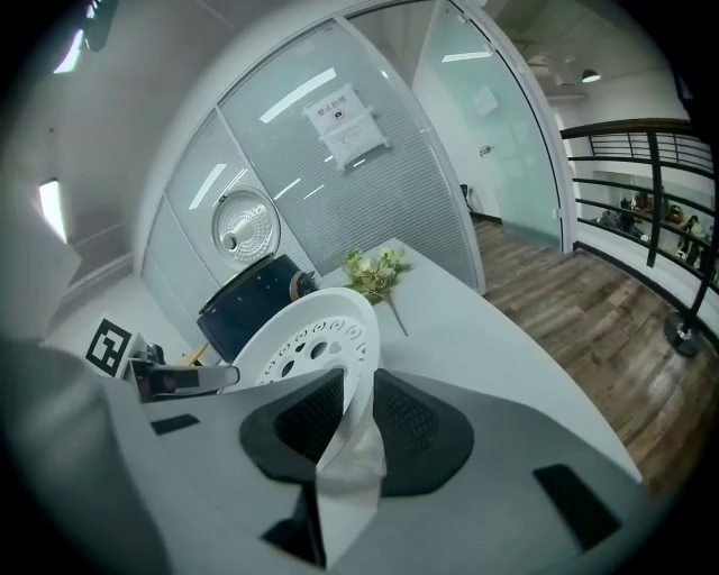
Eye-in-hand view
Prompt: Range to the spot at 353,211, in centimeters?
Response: about 105.0 centimeters

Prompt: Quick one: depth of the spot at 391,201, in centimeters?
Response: about 99.3 centimeters

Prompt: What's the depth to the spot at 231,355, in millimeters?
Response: about 277 millimeters

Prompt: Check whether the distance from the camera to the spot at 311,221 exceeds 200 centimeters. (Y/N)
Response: N

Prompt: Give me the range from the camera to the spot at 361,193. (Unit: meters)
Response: about 0.991 meters

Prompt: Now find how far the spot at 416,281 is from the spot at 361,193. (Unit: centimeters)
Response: about 83.6 centimeters

